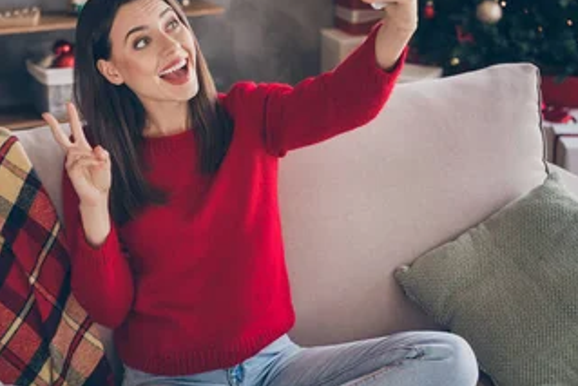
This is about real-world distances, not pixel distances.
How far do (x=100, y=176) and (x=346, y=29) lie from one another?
2.93m

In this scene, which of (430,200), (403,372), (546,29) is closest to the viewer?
(403,372)

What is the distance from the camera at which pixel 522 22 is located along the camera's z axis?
12.6ft

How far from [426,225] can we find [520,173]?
227 mm

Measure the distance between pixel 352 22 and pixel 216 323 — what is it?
9.48 feet

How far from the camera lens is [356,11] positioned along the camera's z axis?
4549mm

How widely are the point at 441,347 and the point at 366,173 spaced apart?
431 millimetres

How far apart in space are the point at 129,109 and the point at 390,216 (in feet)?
1.74

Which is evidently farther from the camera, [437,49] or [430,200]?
[437,49]

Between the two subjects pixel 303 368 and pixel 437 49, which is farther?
pixel 437 49

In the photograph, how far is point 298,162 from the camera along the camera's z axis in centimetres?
206

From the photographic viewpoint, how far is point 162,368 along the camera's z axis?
1846mm

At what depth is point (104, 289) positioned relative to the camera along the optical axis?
1815 mm

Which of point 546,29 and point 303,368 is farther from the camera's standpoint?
point 546,29

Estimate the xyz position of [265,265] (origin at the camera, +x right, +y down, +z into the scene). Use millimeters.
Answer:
(-39, 121, 1898)

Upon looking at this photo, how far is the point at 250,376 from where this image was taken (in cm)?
187

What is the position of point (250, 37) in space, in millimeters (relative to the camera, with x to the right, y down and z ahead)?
(-159, -649, 4761)

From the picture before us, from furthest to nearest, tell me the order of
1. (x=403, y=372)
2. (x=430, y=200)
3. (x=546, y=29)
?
(x=546, y=29), (x=430, y=200), (x=403, y=372)

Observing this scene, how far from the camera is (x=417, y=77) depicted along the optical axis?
408cm

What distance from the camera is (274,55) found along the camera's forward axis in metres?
4.81

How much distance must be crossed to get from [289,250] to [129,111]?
38 cm

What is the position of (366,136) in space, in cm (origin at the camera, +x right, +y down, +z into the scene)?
(14, -10, 213)

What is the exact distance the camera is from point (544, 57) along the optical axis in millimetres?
3897
